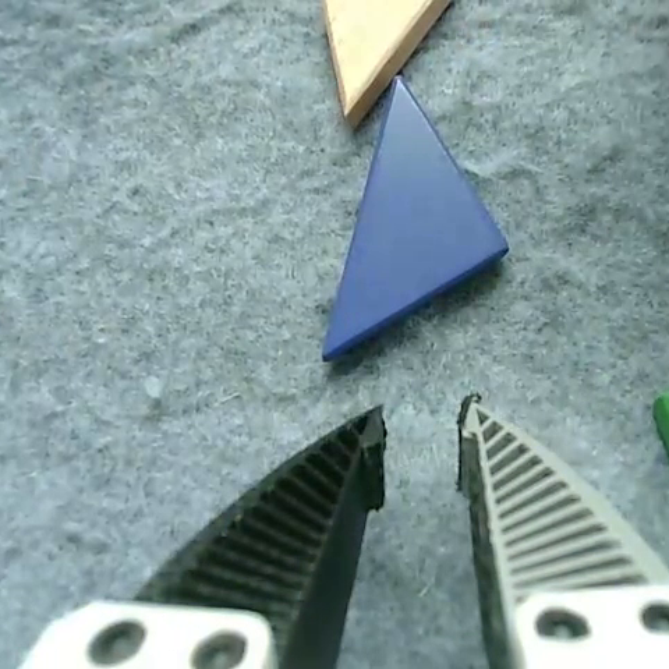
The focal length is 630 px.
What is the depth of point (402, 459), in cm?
13.8
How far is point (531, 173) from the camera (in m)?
0.145
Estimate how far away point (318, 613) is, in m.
0.089
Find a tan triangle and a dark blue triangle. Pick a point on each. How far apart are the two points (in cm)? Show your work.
Tan triangle: at (375, 35), depth ≈ 14.4 cm
Dark blue triangle: at (425, 236), depth ≈ 13.7 cm
Gap in the image plane ≈ 4.8 cm
Depth gap = 14.4 - 13.7 = 0.7 cm
Distance = √(gap in the image plane² + depth gap²) = √(4.8² + 0.7²) = 4.9 cm
